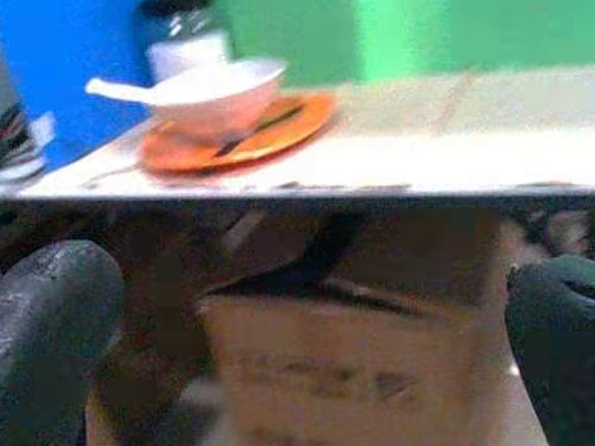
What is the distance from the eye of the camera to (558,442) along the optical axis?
8.6 cm

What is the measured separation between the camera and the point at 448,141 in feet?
1.897

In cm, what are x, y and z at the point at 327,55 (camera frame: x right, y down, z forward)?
(3.7, -21.7, 82.4)

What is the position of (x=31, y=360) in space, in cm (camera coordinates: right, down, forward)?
(-3.0, 1.6, 6.8)

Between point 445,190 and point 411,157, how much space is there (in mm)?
81

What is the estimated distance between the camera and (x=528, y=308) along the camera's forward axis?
9.4cm

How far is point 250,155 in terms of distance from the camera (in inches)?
23.38

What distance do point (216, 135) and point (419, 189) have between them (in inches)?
9.94

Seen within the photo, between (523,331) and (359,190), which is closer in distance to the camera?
(523,331)

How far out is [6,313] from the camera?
71 millimetres

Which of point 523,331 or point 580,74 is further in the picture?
point 580,74

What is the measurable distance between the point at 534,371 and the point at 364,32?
747mm

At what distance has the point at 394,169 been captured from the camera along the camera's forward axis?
53.7 centimetres

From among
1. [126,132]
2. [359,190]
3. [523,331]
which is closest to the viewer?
[523,331]

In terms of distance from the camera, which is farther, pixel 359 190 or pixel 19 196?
pixel 19 196

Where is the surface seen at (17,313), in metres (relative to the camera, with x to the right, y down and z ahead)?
(-0.033, 0.011, 0.071)

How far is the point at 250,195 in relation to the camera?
0.547 m

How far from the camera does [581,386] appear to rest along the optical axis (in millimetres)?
80

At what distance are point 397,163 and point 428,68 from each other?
0.277 m

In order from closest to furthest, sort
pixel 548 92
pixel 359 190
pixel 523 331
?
pixel 523 331 → pixel 359 190 → pixel 548 92

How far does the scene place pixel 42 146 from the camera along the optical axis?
70.5cm

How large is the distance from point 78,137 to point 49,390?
0.731 m
